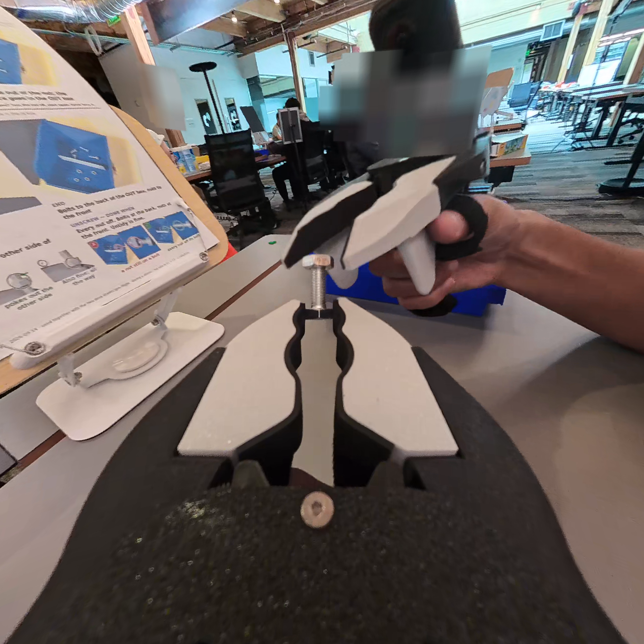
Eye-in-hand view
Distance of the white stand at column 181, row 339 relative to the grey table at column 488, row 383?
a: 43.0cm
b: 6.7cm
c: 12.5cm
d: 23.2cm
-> a
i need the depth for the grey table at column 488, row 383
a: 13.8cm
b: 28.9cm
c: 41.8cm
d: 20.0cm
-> b
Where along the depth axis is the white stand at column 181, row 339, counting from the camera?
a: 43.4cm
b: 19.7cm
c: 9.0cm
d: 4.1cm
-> a
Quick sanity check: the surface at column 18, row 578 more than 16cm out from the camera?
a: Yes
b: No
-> a
